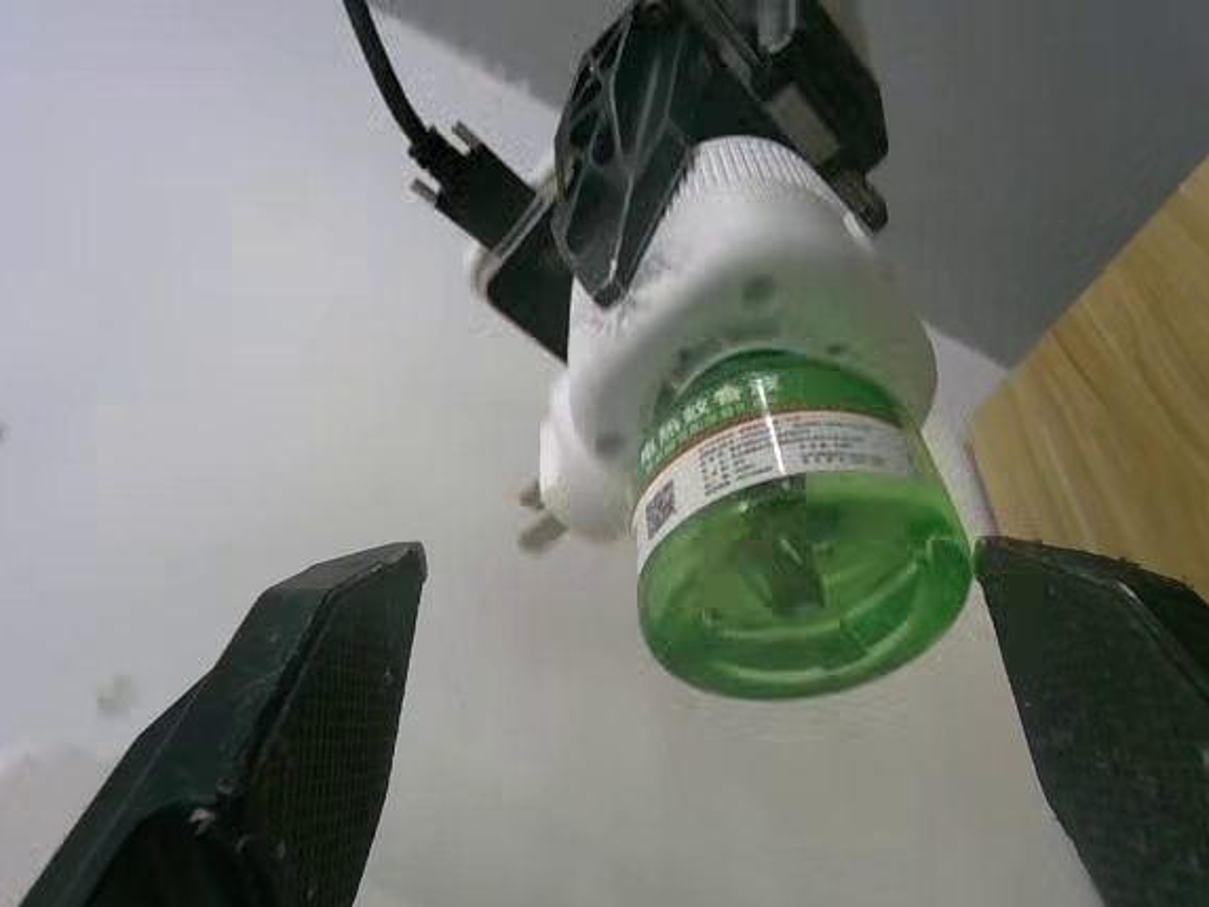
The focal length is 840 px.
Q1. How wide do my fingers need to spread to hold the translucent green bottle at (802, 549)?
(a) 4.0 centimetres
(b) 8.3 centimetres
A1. a

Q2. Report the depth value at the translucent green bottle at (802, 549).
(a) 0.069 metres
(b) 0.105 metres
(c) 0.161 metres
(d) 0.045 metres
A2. b

